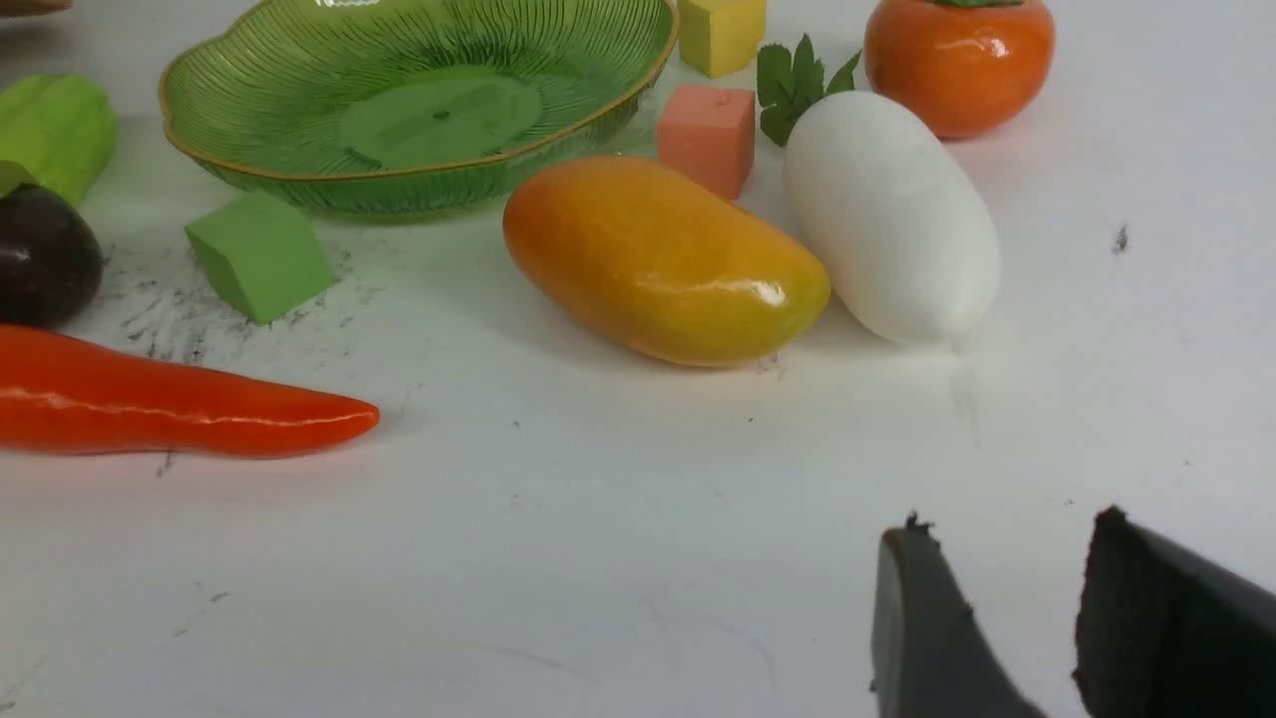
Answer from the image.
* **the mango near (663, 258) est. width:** 2.4 inches.
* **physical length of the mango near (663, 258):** 4.4 inches.
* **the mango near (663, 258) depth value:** 11.3 inches.
